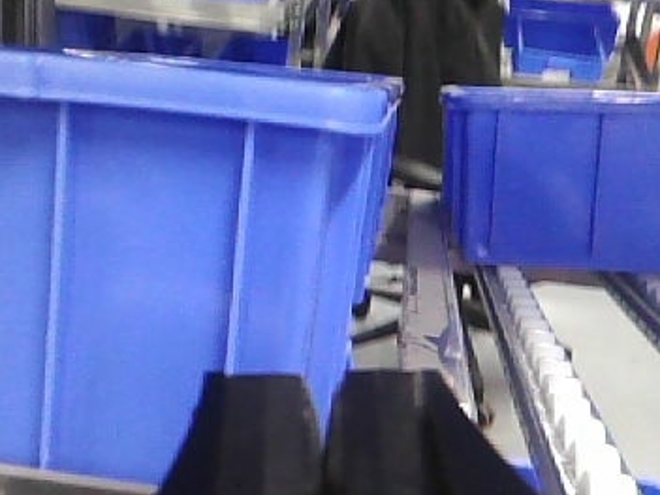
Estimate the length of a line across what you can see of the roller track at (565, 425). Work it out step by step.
True size ≈ 4.4 cm
Endpoints: (528, 445), (595, 410)
Size in the image = √((595 - 528)² + (445 - 410)²) = 76 px
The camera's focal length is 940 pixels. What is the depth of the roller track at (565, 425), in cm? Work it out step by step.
Depth = focal length · true size / size in the image = 940 · 4.4 / 76 = 54.4 cm
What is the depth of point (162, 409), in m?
0.35
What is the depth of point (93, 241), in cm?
33.3
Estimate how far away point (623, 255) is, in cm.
91.8
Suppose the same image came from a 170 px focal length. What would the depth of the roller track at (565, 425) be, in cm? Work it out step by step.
Depth = focal length · true size / size in the image = 170 · 4.4 / 76 = 9.8 cm
